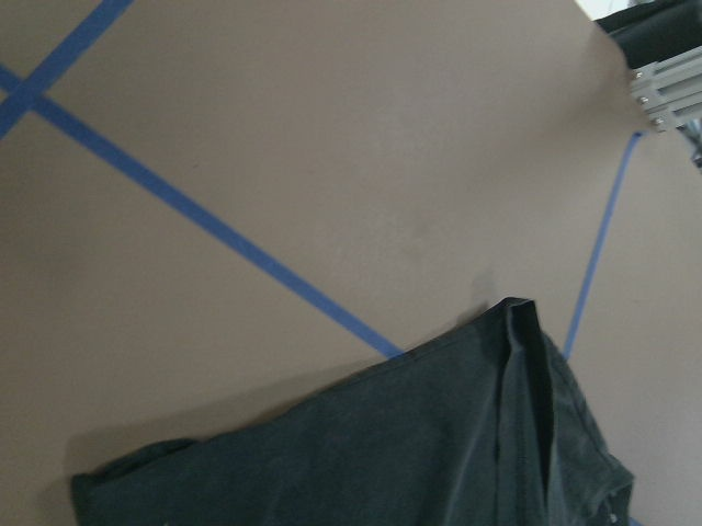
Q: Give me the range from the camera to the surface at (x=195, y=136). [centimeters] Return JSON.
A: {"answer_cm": 27.8}
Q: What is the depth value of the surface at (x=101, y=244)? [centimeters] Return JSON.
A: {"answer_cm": 24.8}
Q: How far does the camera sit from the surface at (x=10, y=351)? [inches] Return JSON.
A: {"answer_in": 8.8}
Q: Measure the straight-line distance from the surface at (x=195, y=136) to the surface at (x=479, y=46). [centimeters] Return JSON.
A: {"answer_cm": 25.2}
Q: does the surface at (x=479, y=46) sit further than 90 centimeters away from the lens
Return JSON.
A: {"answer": false}
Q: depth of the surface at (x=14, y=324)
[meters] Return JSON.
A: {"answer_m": 0.226}
